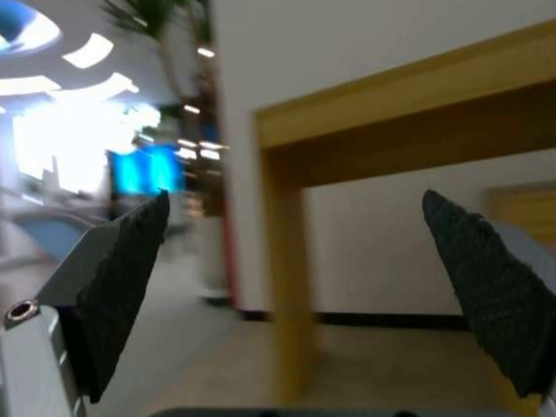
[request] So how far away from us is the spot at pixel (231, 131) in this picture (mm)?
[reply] 1744 mm
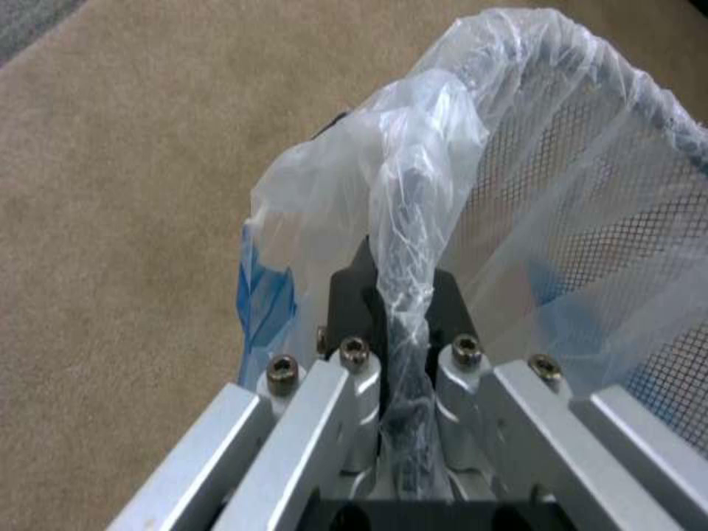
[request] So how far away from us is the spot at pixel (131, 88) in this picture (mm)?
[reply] 462 mm
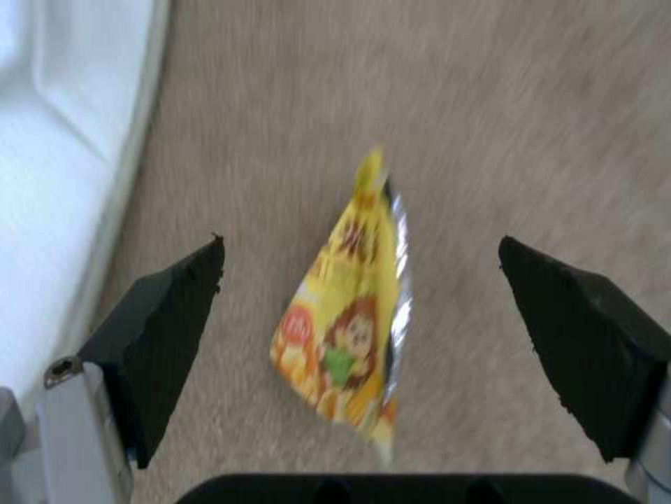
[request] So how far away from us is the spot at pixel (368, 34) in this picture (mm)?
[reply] 184 mm
